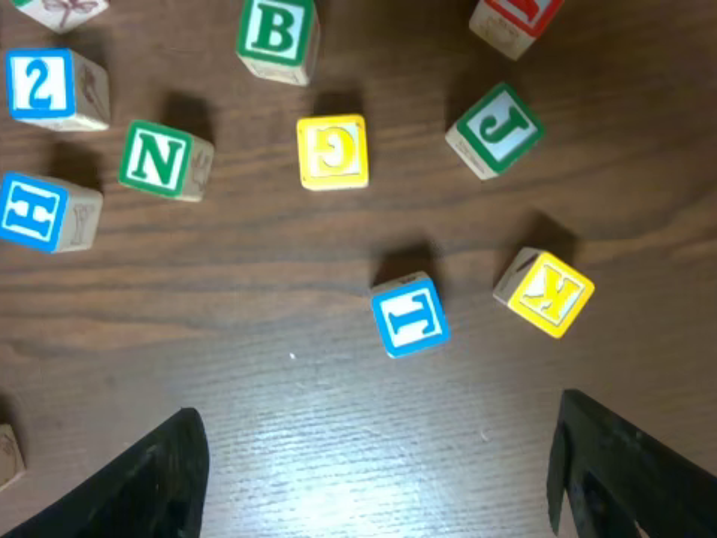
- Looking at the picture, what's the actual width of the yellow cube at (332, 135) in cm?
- 3.0 centimetres
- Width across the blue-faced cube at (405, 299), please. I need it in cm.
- 2.9 centimetres
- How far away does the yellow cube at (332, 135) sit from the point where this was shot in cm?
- 21.4 centimetres
